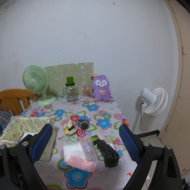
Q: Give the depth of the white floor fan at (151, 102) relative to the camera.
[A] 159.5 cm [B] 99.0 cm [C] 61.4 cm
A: [C] 61.4 cm
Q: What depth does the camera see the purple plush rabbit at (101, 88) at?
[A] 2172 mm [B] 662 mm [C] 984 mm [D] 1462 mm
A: [B] 662 mm
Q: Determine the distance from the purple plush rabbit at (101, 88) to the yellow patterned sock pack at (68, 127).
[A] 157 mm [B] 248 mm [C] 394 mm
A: [C] 394 mm
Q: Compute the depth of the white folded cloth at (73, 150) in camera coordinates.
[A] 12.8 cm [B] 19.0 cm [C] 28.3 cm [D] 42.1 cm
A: [C] 28.3 cm
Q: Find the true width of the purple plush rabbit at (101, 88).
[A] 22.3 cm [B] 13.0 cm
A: [B] 13.0 cm
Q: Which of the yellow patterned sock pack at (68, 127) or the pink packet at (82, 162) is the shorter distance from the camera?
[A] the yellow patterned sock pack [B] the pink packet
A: [B] the pink packet
